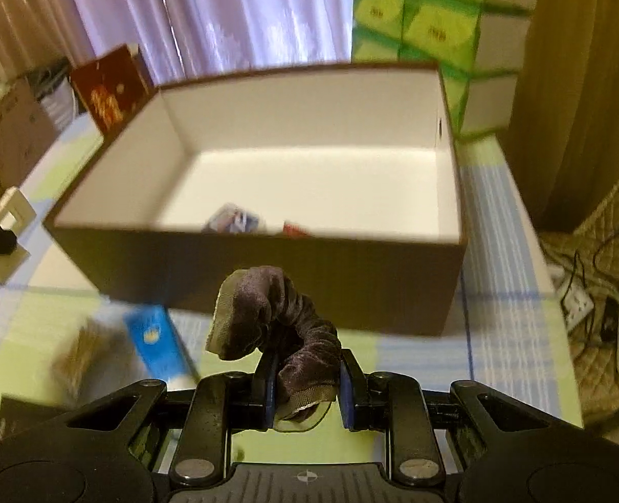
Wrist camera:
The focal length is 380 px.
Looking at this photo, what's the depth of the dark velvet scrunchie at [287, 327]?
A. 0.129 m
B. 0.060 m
A
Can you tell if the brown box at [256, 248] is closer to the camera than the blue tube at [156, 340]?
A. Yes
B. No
A
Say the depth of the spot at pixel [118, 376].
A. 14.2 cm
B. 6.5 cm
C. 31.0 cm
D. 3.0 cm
C
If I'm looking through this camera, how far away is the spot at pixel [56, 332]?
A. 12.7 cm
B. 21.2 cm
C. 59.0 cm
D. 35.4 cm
D
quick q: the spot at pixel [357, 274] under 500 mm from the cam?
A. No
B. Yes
B
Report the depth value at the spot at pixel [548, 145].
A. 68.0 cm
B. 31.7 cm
A
